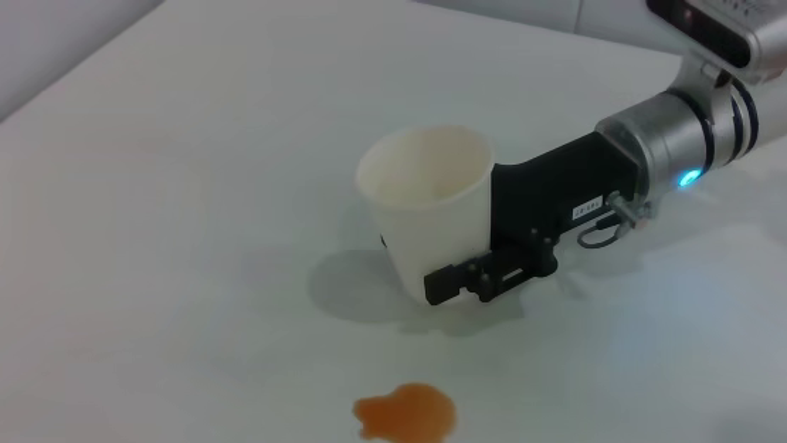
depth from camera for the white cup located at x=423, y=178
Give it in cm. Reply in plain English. Roughly 47.9 centimeters.
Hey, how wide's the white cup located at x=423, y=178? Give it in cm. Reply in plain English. About 6.6 centimeters, judging by the image.
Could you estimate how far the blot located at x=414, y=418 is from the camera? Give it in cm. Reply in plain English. Its depth is about 44.9 centimeters.
